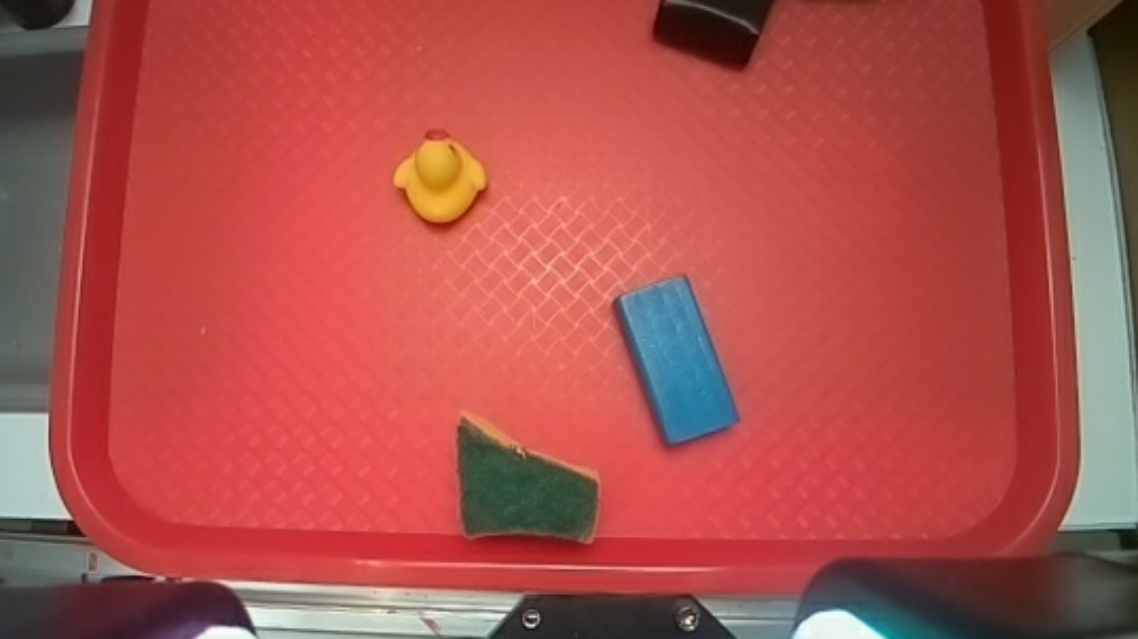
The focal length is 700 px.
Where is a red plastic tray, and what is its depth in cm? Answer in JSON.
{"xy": [561, 557], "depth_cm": 27.3}
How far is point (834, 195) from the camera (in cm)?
29.4
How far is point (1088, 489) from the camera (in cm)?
28.3
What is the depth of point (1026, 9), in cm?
28.5
